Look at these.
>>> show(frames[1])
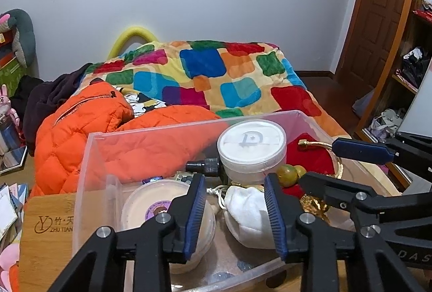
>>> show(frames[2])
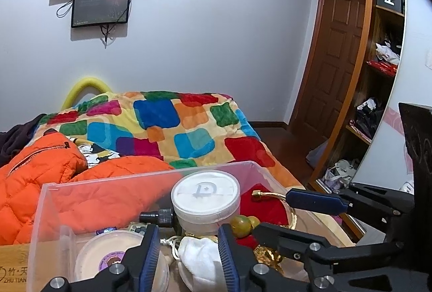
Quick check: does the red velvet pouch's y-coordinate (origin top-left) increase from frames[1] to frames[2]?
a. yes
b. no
a. yes
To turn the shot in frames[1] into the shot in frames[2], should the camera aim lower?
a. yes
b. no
b. no
